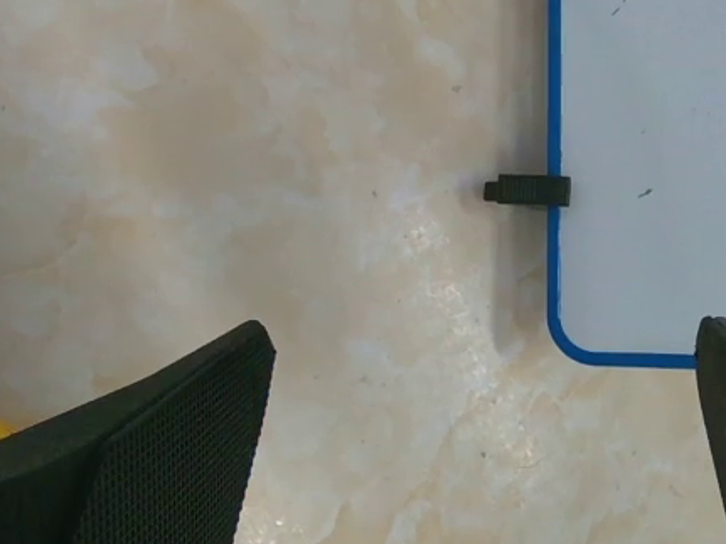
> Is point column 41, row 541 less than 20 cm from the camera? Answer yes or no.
yes
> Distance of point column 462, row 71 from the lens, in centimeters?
33 cm
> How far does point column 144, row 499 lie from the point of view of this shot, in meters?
0.10 m
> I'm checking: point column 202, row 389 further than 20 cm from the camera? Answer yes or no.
no
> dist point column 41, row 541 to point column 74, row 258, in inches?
8 in
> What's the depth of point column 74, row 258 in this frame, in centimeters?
28 cm
